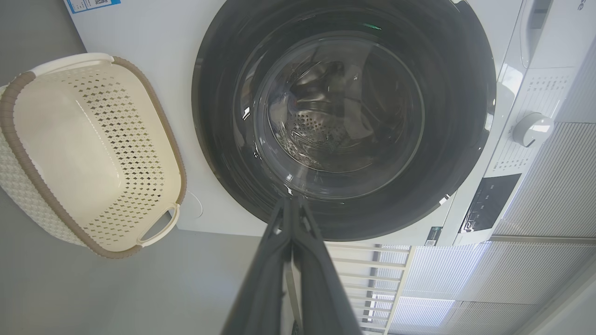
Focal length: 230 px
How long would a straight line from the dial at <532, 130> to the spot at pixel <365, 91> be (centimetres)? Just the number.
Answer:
26
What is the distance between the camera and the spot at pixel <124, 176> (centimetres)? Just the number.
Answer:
47
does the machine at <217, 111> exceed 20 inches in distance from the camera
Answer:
No.
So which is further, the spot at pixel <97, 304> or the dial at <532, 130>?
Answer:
spot at pixel <97, 304>
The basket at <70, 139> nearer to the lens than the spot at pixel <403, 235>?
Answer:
Yes.
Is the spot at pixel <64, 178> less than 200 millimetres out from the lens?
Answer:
No.
